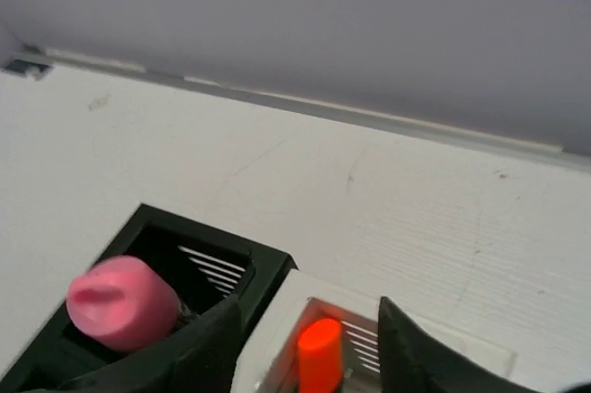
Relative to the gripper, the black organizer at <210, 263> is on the left.
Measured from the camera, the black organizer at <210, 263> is 26 cm away.
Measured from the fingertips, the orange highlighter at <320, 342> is 5 cm away.
